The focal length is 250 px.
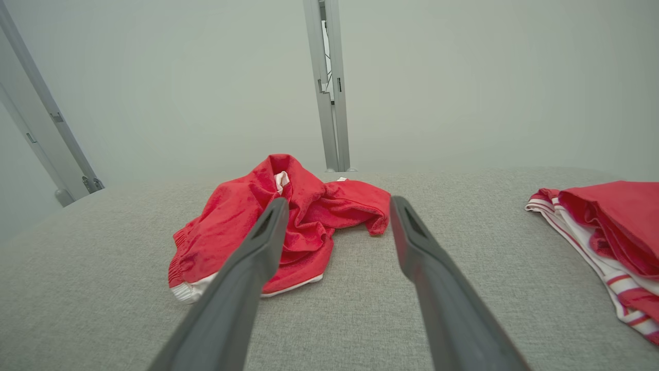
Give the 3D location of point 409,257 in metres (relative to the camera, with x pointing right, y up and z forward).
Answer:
(0.027, -0.024, 0.085)

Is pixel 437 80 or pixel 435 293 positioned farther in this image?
pixel 437 80

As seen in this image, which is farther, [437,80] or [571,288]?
[437,80]

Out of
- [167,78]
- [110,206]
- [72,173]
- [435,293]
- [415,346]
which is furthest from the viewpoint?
[72,173]

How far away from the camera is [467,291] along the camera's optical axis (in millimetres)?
66

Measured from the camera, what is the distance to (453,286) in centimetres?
6.8

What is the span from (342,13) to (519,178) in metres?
0.522

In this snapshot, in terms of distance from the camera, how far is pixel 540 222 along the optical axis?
0.289m

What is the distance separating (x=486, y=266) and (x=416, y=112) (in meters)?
0.511

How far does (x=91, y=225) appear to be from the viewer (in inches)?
15.55

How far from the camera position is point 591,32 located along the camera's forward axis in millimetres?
515

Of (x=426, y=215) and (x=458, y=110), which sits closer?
(x=426, y=215)

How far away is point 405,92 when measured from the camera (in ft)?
2.137

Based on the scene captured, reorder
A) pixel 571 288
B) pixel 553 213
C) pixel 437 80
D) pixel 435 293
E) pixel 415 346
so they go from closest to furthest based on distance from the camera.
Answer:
pixel 435 293 → pixel 415 346 → pixel 571 288 → pixel 553 213 → pixel 437 80

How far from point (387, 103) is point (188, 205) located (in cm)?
52.7

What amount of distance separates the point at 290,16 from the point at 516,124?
62.7 centimetres

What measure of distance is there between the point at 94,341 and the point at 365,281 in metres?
0.255

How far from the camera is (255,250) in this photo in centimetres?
8.0

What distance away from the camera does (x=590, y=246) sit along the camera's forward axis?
23.4 cm

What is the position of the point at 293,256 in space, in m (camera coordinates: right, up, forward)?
(-0.036, -0.072, 0.253)

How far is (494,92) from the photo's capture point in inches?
24.06

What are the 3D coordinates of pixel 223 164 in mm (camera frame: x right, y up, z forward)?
(-359, 69, 863)

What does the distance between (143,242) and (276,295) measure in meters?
0.224
